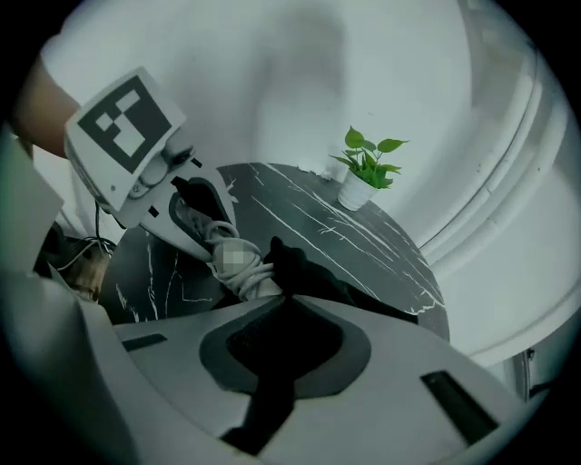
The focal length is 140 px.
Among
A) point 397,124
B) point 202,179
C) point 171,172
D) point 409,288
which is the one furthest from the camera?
point 397,124

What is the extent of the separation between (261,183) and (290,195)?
3.17 inches

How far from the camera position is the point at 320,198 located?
38.3 centimetres

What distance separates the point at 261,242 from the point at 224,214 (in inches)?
3.03

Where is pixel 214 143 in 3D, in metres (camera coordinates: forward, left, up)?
(0.357, 0.240, 0.274)

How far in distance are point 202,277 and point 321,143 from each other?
1.681 ft

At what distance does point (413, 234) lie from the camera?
571 millimetres

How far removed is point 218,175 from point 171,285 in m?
0.152

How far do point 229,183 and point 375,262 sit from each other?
38.6 cm

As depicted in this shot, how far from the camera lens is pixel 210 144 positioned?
356 millimetres

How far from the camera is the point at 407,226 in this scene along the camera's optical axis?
2.163 ft

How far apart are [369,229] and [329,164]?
30.0 cm

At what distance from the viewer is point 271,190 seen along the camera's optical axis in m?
0.337

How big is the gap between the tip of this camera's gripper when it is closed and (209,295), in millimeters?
103

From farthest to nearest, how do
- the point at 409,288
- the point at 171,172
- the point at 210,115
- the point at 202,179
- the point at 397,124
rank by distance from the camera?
the point at 397,124 → the point at 210,115 → the point at 409,288 → the point at 202,179 → the point at 171,172

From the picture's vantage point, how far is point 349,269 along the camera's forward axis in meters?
0.239

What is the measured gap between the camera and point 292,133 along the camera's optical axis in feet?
1.296

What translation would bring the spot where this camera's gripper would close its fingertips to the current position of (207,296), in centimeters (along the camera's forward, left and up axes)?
(3.5, 9.4, -2.8)

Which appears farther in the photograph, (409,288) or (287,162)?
(287,162)

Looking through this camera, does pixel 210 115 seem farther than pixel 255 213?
Yes

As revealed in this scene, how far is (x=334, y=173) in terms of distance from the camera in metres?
0.528

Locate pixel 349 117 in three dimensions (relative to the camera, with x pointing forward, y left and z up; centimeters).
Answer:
(36.9, -19.8, 38.3)

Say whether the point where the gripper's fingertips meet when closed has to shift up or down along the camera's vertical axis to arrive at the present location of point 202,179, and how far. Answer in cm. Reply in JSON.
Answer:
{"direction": "up", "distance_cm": 11.2}

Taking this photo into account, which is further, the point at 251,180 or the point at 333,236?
the point at 251,180

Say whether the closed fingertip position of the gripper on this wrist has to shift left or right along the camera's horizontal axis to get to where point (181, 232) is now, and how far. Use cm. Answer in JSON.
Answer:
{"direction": "left", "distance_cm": 10.6}

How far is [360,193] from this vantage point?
34.4 cm

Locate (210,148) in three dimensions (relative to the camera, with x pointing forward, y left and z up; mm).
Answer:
(365, 259, 262)
